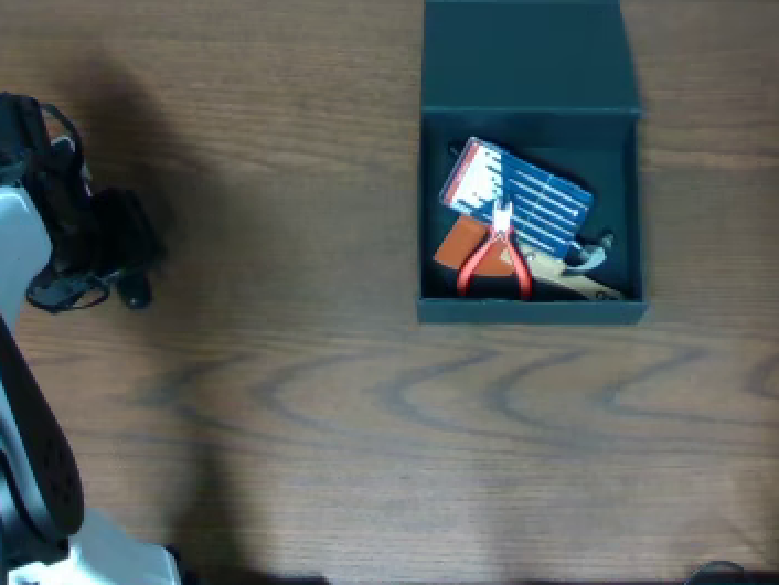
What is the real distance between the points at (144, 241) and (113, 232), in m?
0.027
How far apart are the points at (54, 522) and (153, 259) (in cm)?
40.5
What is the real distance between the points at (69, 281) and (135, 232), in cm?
6.6
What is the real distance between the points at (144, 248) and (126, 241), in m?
0.016
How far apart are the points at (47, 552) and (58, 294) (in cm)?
37.8
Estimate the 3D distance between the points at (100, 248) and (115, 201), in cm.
5.0
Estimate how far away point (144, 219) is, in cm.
85.3
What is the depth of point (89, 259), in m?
0.789
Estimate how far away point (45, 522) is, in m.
0.463
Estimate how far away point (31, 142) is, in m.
0.741
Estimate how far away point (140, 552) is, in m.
0.657
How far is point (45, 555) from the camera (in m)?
0.488
